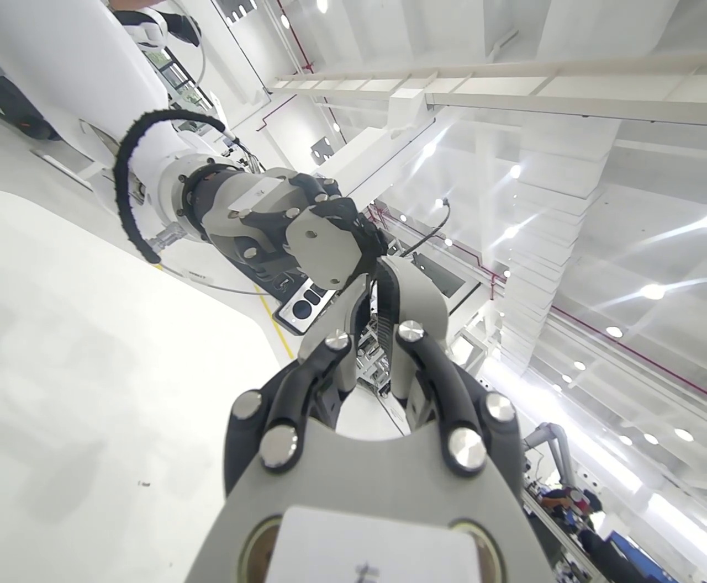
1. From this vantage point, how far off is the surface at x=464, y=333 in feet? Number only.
21.9
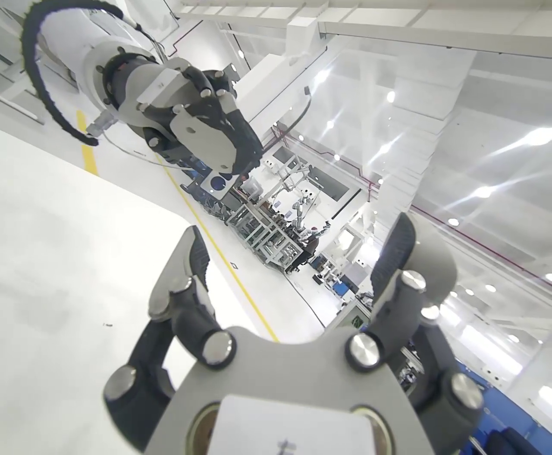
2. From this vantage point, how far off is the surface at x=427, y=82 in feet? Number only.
9.7
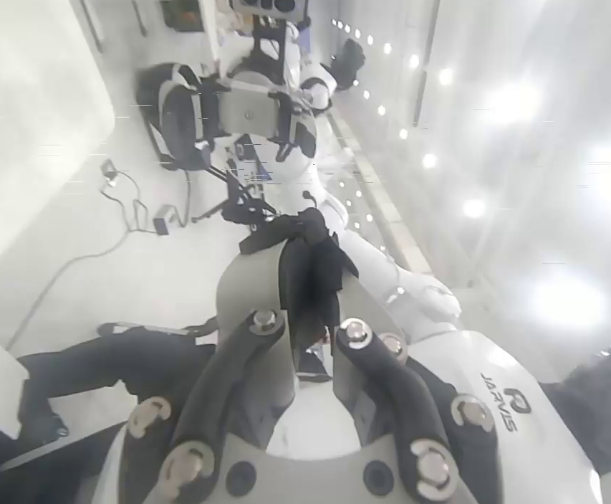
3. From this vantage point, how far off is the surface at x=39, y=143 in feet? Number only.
1.3
